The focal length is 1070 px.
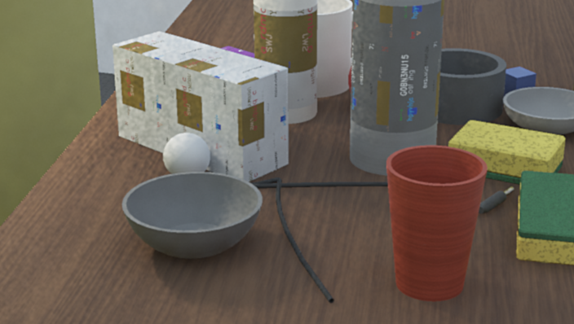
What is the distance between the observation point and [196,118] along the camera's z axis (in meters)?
0.924

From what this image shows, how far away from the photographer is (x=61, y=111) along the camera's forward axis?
4.848 ft

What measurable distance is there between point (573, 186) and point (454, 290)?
17.1cm

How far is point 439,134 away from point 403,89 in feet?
0.431

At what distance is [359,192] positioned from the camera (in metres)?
0.894

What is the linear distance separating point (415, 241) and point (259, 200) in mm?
136

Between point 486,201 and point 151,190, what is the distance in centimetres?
26.6

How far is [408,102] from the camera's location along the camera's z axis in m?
0.898

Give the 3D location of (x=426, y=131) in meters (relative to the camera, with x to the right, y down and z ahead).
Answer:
(0.120, -0.026, 0.919)

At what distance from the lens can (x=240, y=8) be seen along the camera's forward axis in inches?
55.73

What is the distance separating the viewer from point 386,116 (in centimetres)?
90.4

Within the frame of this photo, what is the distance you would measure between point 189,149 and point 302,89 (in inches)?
6.81

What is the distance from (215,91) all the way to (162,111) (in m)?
0.077

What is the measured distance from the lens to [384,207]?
867mm

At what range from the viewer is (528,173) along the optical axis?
0.867 metres

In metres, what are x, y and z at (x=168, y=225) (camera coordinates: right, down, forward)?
(-0.092, 0.049, 0.827)

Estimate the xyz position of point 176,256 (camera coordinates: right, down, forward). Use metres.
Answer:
(-0.081, 0.069, 0.781)

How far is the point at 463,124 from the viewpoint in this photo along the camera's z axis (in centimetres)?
103.2
